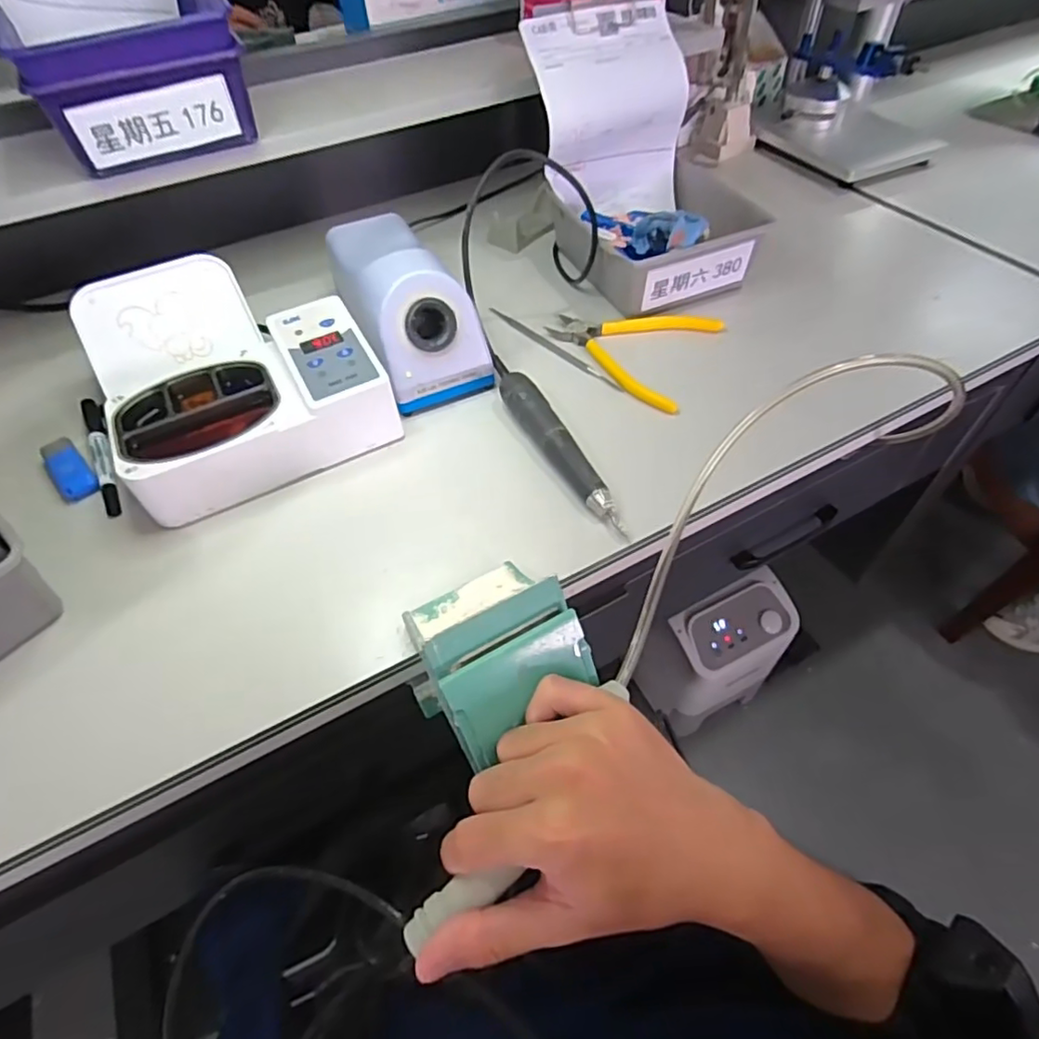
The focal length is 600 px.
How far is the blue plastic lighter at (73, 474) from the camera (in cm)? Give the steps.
Edges: (52, 441), (84, 499)
Actual size parallel to the image plane ≈ 5.0 cm
Apparent size = √((84 − 52)² + (499 − 441)²) = 66 px
Distance = focal length × actual size / apparent size = 600 × 5.0 / 66 = 45.5 cm
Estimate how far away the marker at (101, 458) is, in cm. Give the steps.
Edges: (89, 398), (115, 518)
Actual size parallel to the image plane ≈ 9.6 cm
Apparent size = √((115 − 89)² + (518 − 398)²) = 123 px
Distance = focal length × actual size / apparent size = 600 × 9.6 / 123 = 46.8 cm
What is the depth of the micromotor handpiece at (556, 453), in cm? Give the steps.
Edges: (502, 373), (625, 535)
Actual size parallel to the image plane ≈ 14.8 cm
Apparent size = √((625 − 502)² + (535 − 373)²) = 203 px
Distance = focal length × actual size / apparent size = 600 × 14.8 / 203 = 43.7 cm
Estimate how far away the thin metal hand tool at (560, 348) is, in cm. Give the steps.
Edges: (490, 308), (617, 387)
Actual size parallel to the image plane ≈ 13.3 cm
Apparent size = √((617 − 490)² + (387 − 308)²) = 150 px
Distance = focal length × actual size / apparent size = 600 × 13.3 / 150 = 53.2 cm
